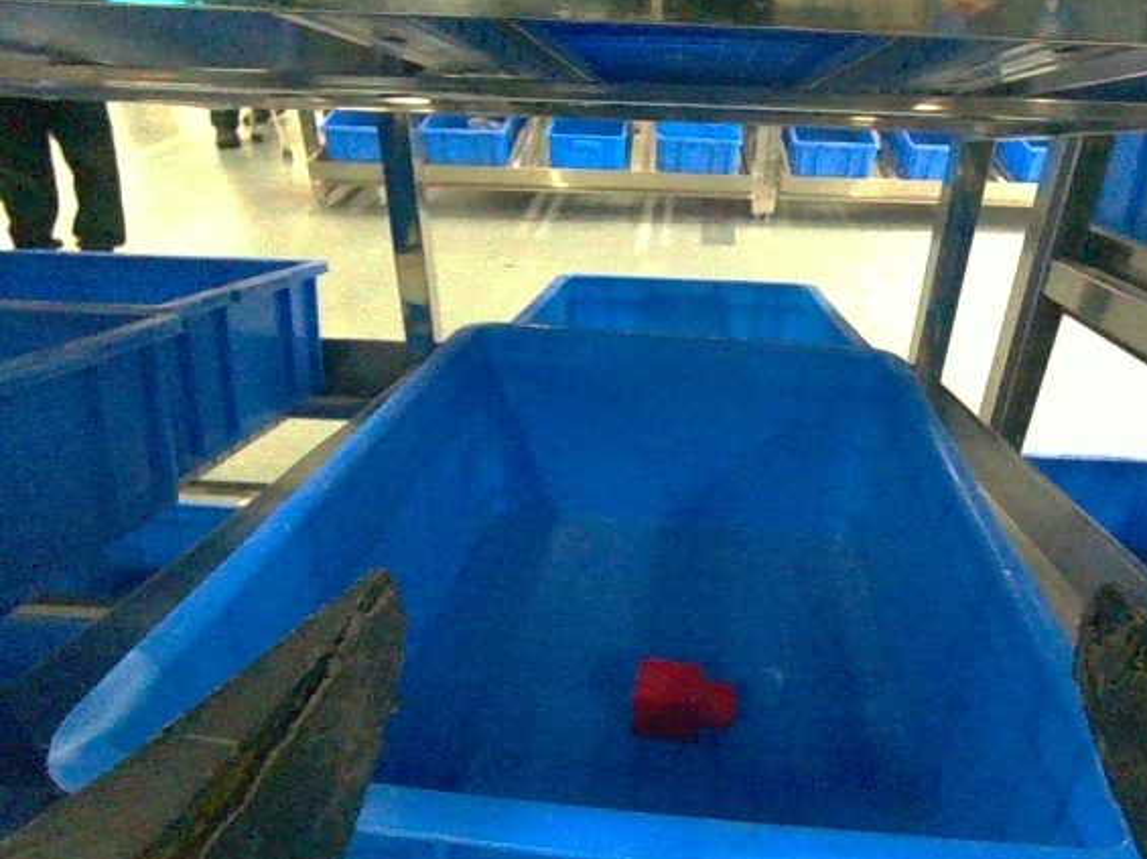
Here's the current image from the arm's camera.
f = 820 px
**Could you tell me the width of the red block at (681, 697)?**
44 mm

**Tell me the distance from the camera to the blue box at (693, 524).**
664 mm

